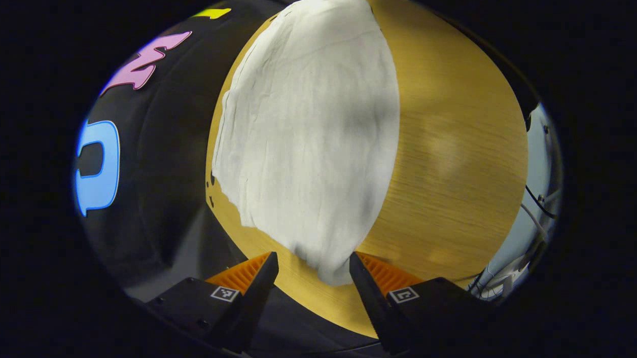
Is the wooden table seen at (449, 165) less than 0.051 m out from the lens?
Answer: no
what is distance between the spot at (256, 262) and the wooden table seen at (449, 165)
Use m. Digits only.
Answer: 0.167
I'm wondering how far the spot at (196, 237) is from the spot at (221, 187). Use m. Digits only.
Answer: 0.365
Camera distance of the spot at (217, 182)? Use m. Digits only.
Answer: 0.417
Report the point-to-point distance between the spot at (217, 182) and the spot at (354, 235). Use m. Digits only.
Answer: 0.440
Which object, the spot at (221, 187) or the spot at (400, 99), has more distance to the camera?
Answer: spot at (221, 187)
